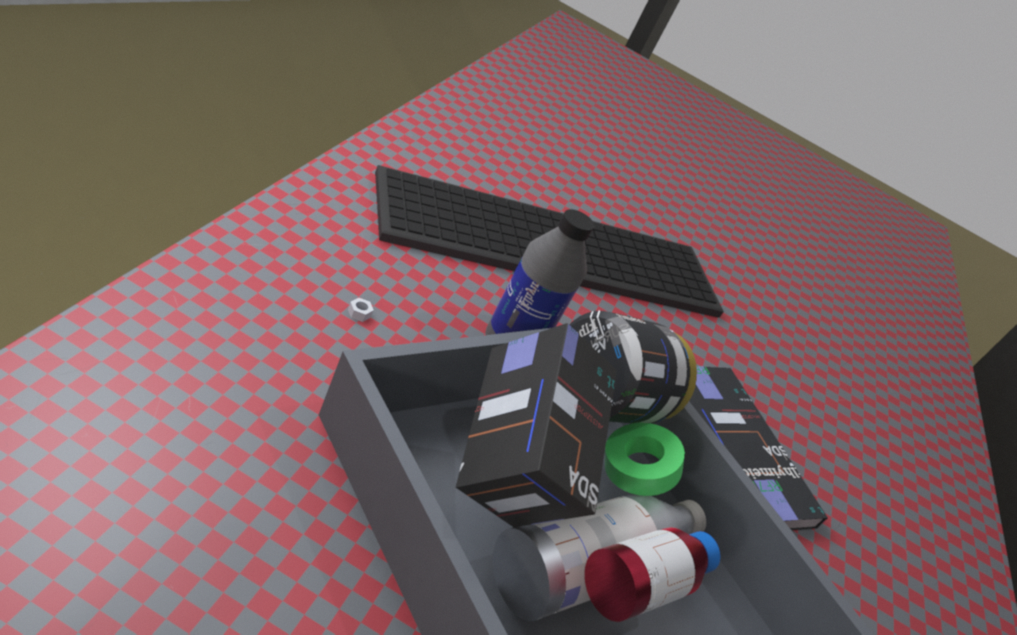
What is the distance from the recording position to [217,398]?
2.144 feet

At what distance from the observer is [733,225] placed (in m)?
1.26

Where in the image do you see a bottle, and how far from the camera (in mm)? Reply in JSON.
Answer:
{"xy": [564, 548], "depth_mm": 589}

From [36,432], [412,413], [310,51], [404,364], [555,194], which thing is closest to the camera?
[36,432]

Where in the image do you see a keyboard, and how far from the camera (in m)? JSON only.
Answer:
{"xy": [517, 223], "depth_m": 0.988}

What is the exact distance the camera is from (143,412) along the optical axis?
2.027 ft

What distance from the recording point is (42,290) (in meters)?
1.84

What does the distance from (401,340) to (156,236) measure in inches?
61.08

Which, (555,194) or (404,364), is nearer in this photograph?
(404,364)

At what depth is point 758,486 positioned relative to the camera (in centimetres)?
80.2

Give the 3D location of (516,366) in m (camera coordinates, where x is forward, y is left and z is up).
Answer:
(0.611, -0.005, -0.035)

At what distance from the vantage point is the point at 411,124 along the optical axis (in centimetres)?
110.2

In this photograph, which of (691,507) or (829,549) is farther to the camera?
(829,549)

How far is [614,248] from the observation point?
1035mm

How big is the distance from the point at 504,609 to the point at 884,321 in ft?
2.78

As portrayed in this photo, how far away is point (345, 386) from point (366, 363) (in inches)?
0.92

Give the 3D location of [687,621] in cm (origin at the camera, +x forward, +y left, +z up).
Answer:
(66.8, -14.2, -24.1)

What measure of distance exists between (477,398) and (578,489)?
0.22 m

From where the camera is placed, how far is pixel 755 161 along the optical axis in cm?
149.7
